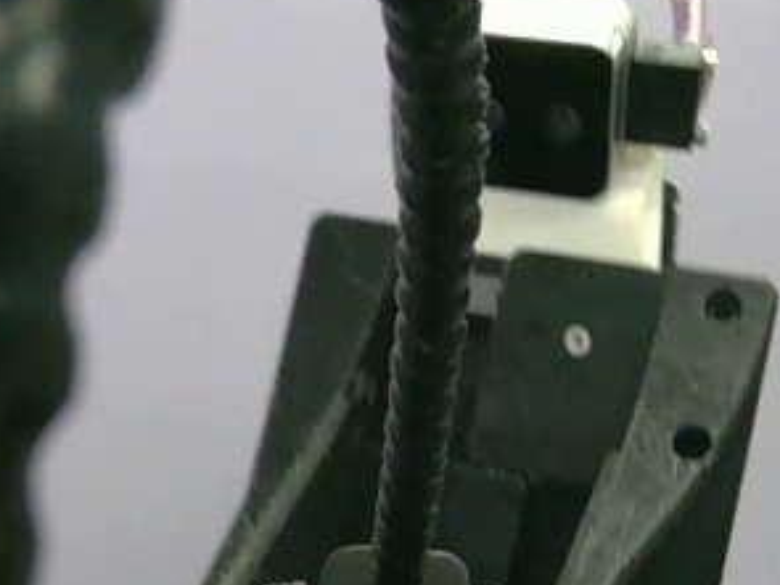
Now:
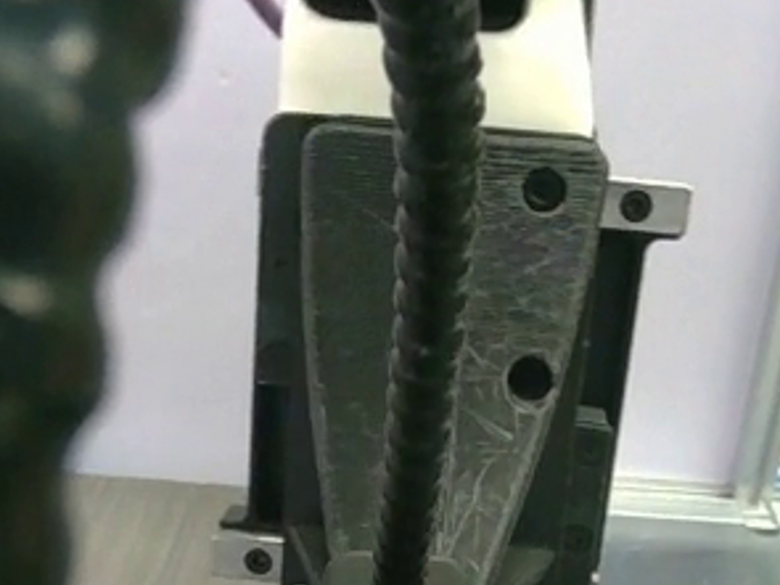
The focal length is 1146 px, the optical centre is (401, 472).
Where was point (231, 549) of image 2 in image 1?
out of view
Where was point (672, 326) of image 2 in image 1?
out of view
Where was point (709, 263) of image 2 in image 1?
out of view
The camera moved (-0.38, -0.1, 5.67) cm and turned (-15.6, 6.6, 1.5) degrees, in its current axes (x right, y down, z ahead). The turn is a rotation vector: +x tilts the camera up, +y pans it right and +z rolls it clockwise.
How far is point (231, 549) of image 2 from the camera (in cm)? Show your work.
Match in image 1: out of view, so can't triangulate
Depth by eye ≈ 23.5 cm
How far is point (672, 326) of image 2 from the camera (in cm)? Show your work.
Match in image 1: out of view, so can't triangulate
Depth by eye ≈ 87.7 cm
